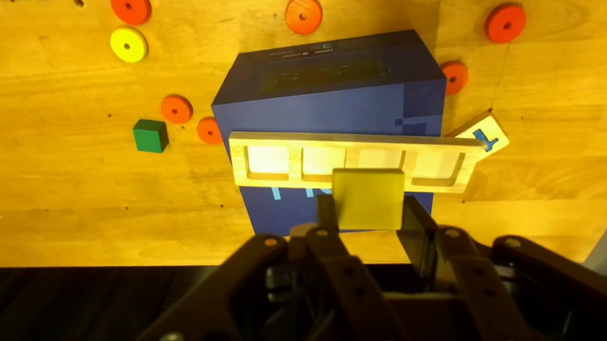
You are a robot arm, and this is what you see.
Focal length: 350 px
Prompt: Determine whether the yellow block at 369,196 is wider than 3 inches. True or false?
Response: False

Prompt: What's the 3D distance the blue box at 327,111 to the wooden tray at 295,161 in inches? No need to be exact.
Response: ~2 inches

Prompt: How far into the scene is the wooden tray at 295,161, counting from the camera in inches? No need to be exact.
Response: ~12 inches

